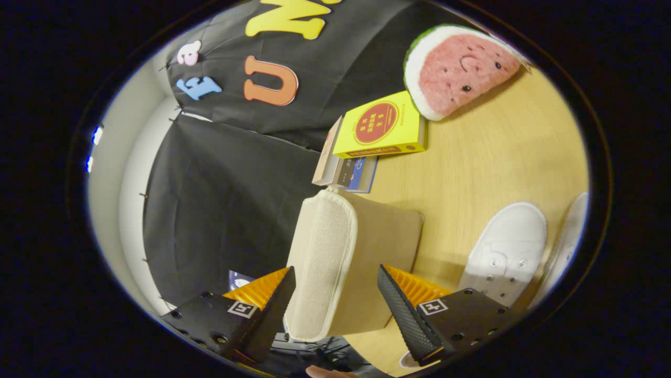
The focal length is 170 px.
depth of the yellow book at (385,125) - 33 cm
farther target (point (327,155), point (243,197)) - point (243,197)
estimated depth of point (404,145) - 29 cm
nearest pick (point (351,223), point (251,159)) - point (351,223)
